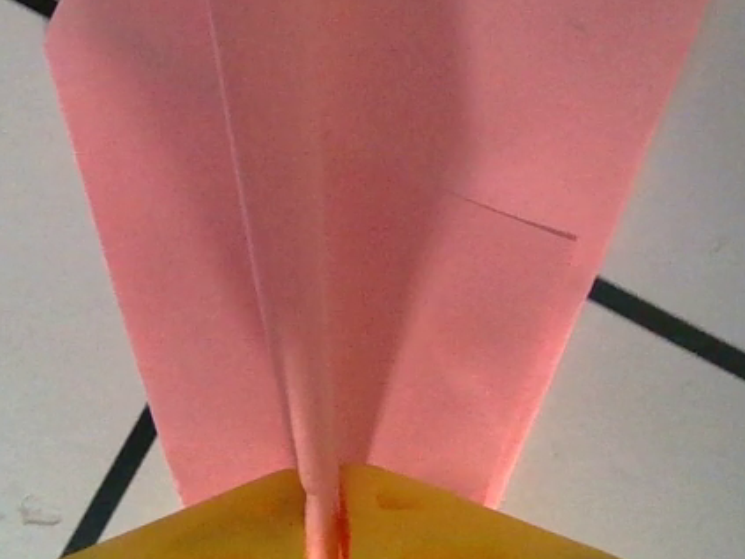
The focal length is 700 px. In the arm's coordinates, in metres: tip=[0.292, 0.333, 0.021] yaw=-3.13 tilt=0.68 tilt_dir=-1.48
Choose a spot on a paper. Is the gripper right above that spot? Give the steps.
Paper: pixel (416, 83)
Where the gripper would land: (328, 496)
Error right in the image ≈ 0.015 m
Error up in the image ≈ 0.062 m
Image right, in the arm's axes = (cos(yaw), sin(yaw)) = (cos(-3.13), sin(-3.13)) = (-1.000, -0.012)
Image up, in the arm's axes = (-sin(yaw), cos(yaw)) = (0.012, -1.000)
Move = error right × image right + error up × image up = 0.015 × (-1.000, -0.012) + 0.062 × (0.012, -1.000) = (-0.014, -0.062) m
Target = tip + move = (0.292, 0.333) + (-0.014, -0.062) = (0.278, 0.271) m
Length of the move = √((-0.014)² + (-0.062)²) = 0.064 m
Lined up (within 0.02 m)? 0.064 ≥ 0.02, so no
